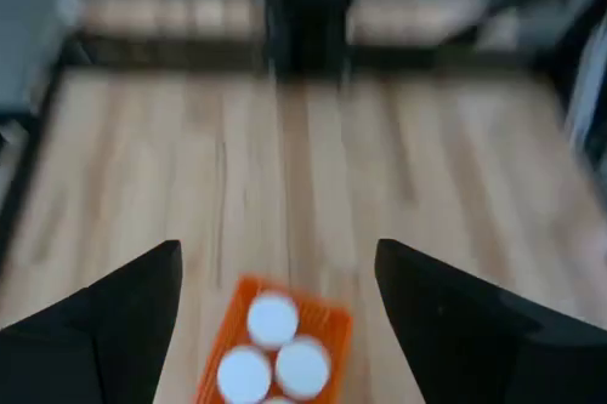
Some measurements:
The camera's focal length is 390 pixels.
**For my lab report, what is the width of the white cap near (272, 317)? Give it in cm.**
Something like 4.3 centimetres.

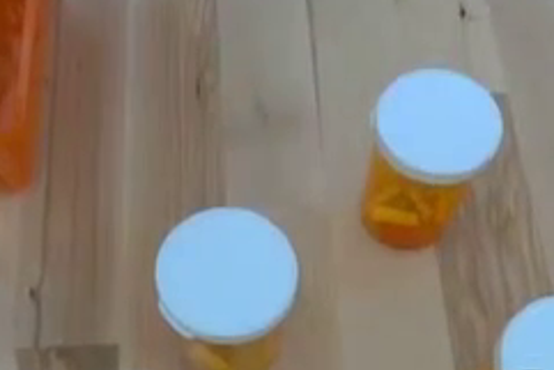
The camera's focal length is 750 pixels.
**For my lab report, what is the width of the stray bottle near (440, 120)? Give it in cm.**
Something like 3.7 centimetres.

